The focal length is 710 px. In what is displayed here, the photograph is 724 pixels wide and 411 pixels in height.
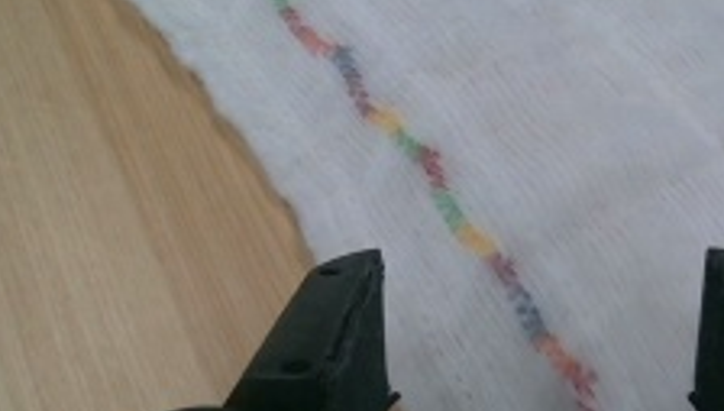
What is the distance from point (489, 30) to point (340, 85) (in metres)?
0.040

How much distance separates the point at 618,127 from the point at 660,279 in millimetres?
38

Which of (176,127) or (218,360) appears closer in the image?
(218,360)

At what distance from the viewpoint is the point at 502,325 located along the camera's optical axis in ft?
0.441

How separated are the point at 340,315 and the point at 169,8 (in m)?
0.128

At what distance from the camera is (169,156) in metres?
0.162

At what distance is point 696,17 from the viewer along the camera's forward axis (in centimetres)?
17.0

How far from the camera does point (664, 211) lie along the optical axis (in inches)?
5.55

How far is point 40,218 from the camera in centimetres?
15.6

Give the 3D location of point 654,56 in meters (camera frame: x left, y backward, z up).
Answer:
(-0.071, -0.163, 0.036)

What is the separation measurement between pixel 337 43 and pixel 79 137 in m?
0.061

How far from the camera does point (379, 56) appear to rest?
0.174m

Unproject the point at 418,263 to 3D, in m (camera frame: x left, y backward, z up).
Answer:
(-0.012, -0.143, -0.012)

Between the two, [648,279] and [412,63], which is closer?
[648,279]

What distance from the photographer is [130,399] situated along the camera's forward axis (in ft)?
0.440

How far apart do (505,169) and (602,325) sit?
0.130 ft

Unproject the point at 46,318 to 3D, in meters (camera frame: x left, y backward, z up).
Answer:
(0.059, -0.144, -0.022)

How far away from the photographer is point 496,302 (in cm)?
13.6

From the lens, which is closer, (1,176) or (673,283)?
(673,283)

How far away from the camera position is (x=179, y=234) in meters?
0.152

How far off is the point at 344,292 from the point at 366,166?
0.071m
